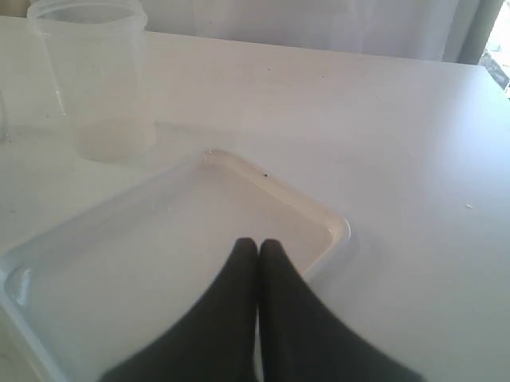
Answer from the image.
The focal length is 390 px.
To aim at the frosted plastic cup located at 100,80, where should the TCP go, across and up or down in mm?
126mm left; 33mm up
how much left or right till im lined up with the white tray located at 335,223
Use mm.
67mm right
Suppose you drive the end effector forward by 400mm. Would you still come up short of the white tray located at 335,223? (Y/N)
N
What's the approach distance from the fingertips to the frosted plastic cup located at 100,80 in mm?
233mm
